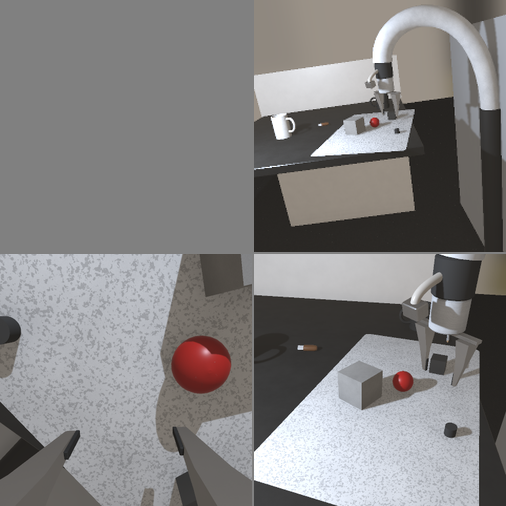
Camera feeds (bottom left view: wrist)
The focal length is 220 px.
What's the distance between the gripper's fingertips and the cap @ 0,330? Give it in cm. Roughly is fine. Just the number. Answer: 11
